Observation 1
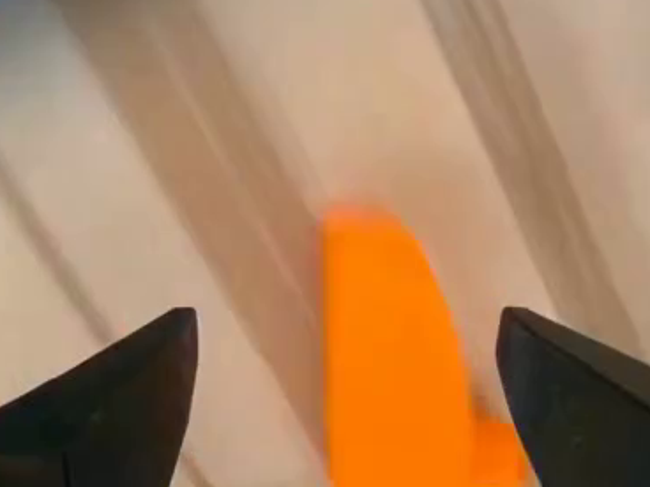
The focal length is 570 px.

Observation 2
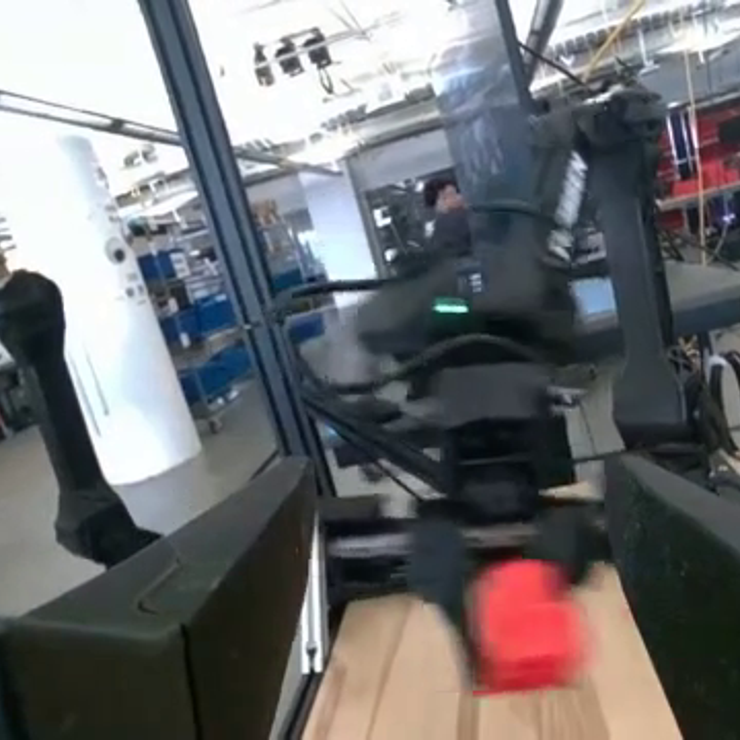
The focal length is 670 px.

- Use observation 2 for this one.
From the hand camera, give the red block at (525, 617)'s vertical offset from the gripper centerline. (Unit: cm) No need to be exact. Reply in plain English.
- 14 cm down in the tool frame.
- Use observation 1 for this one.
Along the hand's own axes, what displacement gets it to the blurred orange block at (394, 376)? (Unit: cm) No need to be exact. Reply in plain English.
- Shift 2 cm to the right, 4 cm down and 5 cm forward.
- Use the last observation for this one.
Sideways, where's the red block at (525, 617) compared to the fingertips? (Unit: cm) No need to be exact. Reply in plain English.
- It comes to 4 cm to the right.
